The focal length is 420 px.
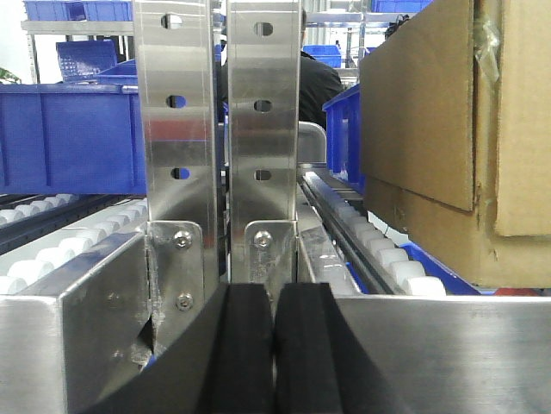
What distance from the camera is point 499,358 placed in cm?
19.4

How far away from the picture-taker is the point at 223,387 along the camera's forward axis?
7.1cm

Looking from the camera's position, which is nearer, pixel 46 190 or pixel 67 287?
pixel 67 287

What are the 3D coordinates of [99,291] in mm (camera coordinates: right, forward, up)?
(-81, 209, -51)

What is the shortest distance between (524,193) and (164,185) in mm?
223

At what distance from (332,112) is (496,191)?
0.647 meters

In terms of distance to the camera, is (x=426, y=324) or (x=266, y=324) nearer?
(x=266, y=324)

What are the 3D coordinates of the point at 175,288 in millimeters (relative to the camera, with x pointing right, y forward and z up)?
(-64, 300, -70)

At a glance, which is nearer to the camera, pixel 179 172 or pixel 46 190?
pixel 179 172

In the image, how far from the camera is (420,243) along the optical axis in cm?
38.6

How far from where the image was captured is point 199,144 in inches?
11.24

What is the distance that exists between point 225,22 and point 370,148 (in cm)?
31.0

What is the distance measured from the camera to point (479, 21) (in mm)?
254

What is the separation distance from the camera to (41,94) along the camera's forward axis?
0.678 m

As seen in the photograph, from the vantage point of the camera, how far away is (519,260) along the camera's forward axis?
271 mm

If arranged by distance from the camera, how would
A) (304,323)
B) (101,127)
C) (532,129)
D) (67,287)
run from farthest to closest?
(101,127), (532,129), (67,287), (304,323)

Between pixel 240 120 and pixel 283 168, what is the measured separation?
1.78 inches

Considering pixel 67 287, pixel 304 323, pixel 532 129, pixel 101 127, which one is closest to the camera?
pixel 304 323

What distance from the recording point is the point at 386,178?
0.476 metres

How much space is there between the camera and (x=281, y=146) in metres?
0.292

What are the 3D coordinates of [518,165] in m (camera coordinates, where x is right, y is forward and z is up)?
(0.146, 0.248, 0.013)

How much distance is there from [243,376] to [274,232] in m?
0.235

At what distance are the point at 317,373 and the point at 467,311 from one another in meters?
0.143
